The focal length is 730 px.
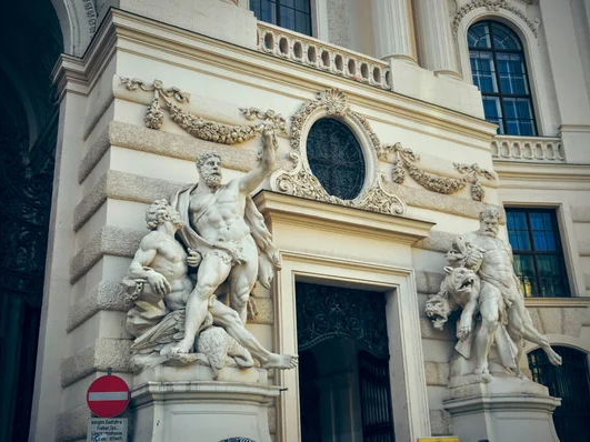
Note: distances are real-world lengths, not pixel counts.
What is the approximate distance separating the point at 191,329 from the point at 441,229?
233 inches

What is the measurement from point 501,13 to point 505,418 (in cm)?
1105

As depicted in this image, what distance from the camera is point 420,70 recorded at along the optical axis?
14460 millimetres

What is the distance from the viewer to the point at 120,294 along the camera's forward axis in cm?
970

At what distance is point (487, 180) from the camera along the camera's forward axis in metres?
14.3

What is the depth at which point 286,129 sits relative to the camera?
12.1 meters

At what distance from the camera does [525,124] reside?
17478mm

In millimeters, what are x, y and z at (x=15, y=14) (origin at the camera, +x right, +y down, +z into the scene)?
(-5754, -4236, 15089)

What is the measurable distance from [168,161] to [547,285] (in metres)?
9.25

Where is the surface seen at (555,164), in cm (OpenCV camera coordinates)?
(587, -127, 1644)

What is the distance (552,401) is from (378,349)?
2.87 metres

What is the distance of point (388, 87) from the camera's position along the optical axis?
550 inches

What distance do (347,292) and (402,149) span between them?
9.56 ft

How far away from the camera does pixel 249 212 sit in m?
10.4

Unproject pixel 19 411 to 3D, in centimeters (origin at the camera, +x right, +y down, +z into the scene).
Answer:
(-482, 334, 1285)

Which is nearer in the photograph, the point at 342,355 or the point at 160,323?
the point at 160,323

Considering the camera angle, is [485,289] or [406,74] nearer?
[485,289]

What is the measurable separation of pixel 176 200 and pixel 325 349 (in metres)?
5.34

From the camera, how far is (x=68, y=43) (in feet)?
41.3

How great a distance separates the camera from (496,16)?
60.0 feet

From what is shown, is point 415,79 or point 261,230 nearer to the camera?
point 261,230

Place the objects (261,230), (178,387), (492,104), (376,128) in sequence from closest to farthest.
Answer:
(178,387), (261,230), (376,128), (492,104)

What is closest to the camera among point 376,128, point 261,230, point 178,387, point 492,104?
point 178,387
